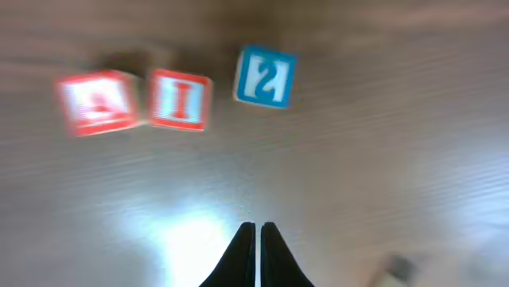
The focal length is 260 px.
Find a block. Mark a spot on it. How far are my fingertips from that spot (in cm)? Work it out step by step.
Where the fingertips would meet: pixel (254, 235), depth ≈ 9.5 cm
Block: pixel (266, 67), depth ≈ 13.9 cm
Ahead = object depth - fingertip depth = 13.9 - 9.5 = 4.4 cm
Right of the fingertips ≈ 0.6 cm
Down from the fingertips ≈ -7.5 cm
Straight-line distance = √(ahead² + right² + down²) = √(4.4² + 0.6² + (-7.5)²) = 8.7 cm
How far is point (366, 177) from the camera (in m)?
0.20
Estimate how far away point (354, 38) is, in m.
0.18
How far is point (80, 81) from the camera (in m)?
0.13
